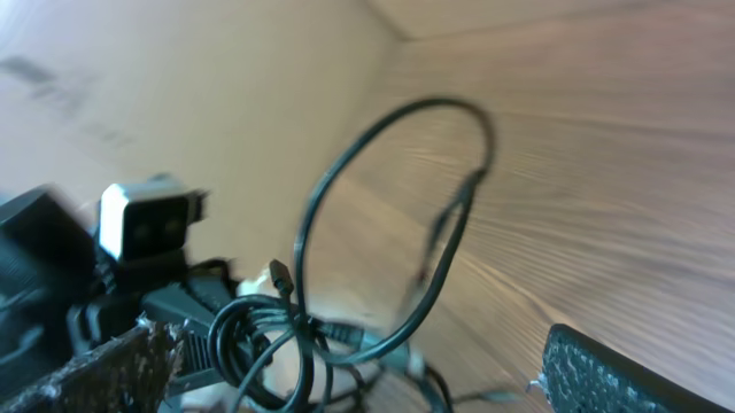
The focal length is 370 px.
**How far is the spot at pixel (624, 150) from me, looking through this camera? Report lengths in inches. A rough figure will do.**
15 in.

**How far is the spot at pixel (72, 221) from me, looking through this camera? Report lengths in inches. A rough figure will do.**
10 in.

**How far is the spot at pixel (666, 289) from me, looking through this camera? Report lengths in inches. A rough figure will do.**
12 in.

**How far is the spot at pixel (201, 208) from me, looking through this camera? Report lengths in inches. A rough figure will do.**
10 in.

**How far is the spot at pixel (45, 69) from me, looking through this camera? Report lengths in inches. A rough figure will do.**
27 in.

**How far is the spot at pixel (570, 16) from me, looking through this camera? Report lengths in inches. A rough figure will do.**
21 in.

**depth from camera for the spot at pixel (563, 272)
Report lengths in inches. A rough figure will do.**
15 in.

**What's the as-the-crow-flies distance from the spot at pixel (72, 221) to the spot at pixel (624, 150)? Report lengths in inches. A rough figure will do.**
20 in.

